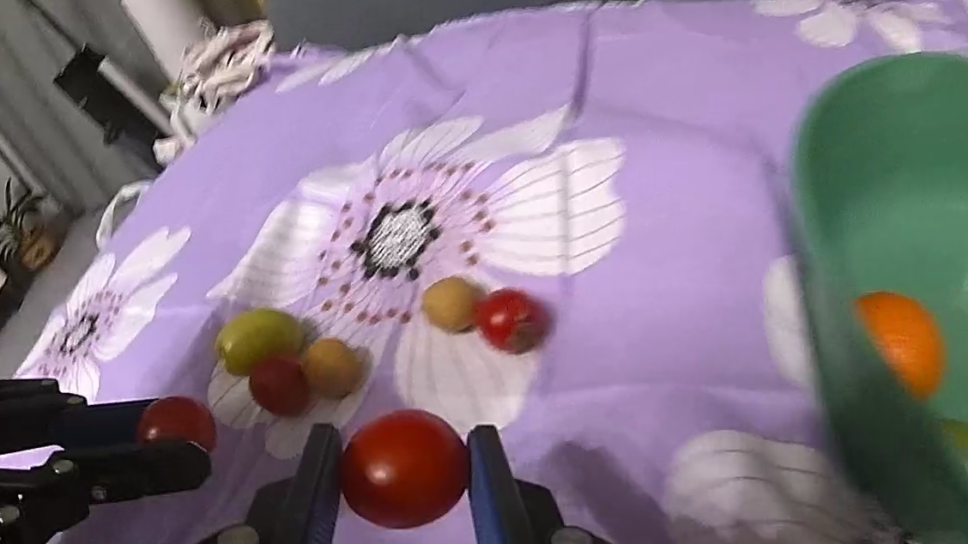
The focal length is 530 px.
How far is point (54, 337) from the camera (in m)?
0.42
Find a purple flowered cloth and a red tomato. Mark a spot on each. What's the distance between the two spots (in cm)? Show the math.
Purple flowered cloth: at (599, 160), depth ≈ 23.5 cm
Red tomato: at (403, 474), depth ≈ 10.5 cm
Offset across the image ≈ 14.1 cm
Depth offset = 23.5 - 10.5 = 13.0 cm
Distance = sqrt(offset across the image^2 + depth offset^2) = sqrt(14.1^2 + 13.0^2) = 19.2 cm
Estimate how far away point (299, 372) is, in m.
0.24
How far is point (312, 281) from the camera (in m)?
0.30
